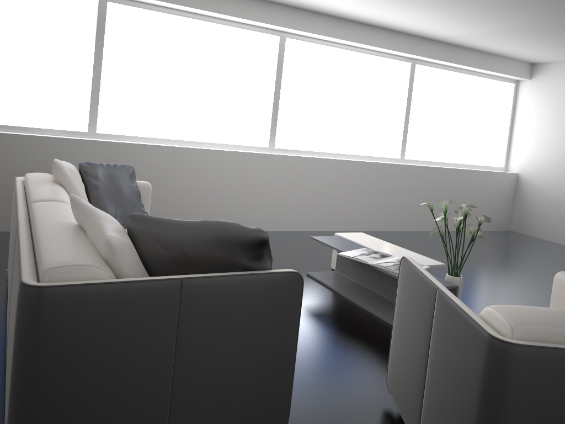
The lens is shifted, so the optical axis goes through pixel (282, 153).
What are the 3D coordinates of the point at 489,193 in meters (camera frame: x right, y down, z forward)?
(2.98, 0.57, 7.02)

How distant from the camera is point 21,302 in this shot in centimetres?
134

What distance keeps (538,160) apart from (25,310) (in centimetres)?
715

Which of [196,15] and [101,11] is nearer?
[101,11]

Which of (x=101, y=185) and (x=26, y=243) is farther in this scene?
(x=101, y=185)

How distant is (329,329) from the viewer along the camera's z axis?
2895 mm

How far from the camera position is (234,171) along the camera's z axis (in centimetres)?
522

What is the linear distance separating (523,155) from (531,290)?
3.53 meters

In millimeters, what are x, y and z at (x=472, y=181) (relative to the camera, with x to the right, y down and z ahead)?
(2668, 397, 6839)

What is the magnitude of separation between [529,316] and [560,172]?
614cm

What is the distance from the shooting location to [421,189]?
6.43 meters

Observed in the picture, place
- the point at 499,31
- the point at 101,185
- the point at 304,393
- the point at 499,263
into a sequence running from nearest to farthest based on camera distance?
the point at 304,393
the point at 101,185
the point at 499,263
the point at 499,31

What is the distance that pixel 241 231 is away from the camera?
1638mm

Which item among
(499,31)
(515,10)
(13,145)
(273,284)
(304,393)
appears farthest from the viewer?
(499,31)

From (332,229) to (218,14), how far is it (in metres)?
2.80

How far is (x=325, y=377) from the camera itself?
7.61 ft

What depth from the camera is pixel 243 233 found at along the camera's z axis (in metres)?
1.63

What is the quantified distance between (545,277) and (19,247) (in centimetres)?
468

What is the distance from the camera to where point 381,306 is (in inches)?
132

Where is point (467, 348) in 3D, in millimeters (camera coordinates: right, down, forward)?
(548, 577, 1443)

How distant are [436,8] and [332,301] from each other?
120 inches

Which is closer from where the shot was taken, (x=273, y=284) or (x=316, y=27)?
(x=273, y=284)

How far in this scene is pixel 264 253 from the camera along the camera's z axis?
166 centimetres
